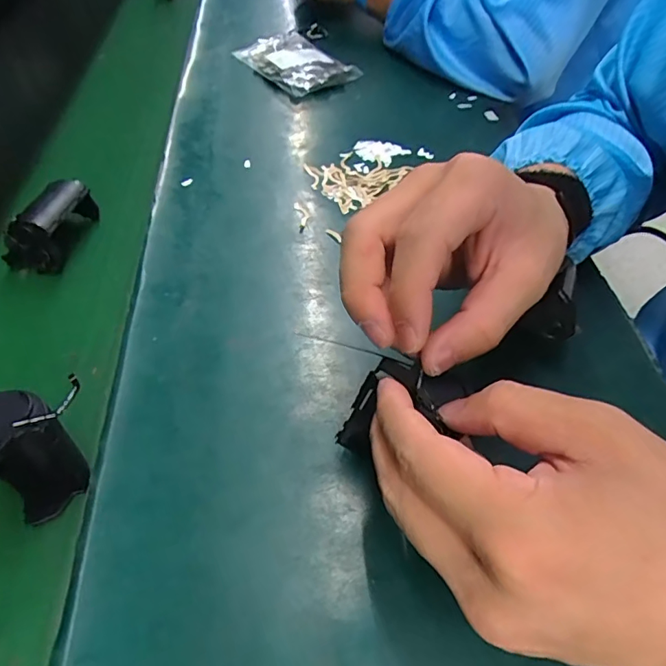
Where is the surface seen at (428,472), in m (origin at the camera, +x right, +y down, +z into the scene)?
(0.031, 0.045, 0.156)

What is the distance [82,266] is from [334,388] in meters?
0.224

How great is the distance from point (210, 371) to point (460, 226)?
0.595 feet

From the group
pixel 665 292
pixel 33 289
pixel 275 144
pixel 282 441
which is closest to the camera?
pixel 282 441

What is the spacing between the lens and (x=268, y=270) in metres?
0.367

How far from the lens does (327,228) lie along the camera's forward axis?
391 mm

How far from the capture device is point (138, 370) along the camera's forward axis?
0.302 m

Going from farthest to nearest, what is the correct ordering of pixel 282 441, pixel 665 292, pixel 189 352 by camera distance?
pixel 665 292
pixel 189 352
pixel 282 441

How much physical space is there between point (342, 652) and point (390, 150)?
404 millimetres

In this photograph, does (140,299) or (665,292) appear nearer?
(140,299)

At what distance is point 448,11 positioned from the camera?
52.4 centimetres

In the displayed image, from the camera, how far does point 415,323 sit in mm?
195

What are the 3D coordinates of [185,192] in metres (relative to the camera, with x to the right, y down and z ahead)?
(-0.128, -0.122, 0.420)

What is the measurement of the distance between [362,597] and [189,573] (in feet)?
0.273

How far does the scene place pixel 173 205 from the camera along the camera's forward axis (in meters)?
0.402

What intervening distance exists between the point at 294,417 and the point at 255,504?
0.054 metres

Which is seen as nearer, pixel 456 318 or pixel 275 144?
pixel 456 318

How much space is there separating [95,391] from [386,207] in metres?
0.212

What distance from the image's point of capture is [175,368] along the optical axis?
1.000 ft

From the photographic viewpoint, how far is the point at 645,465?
0.150 metres

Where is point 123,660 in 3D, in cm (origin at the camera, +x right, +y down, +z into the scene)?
(-9.0, 14.1, 20.9)

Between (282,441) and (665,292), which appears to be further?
(665,292)

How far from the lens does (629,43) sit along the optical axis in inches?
13.77
